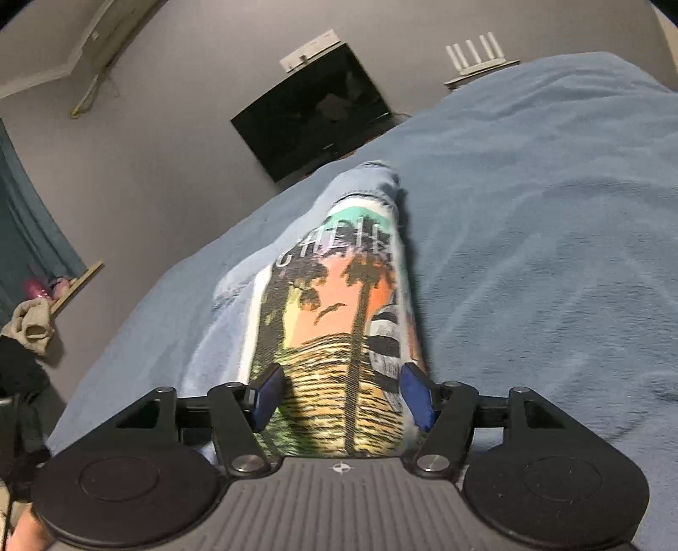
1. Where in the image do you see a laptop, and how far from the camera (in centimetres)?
no laptop visible
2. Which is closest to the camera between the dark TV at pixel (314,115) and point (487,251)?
point (487,251)
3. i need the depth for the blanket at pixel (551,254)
18 centimetres
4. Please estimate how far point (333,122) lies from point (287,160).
36 centimetres
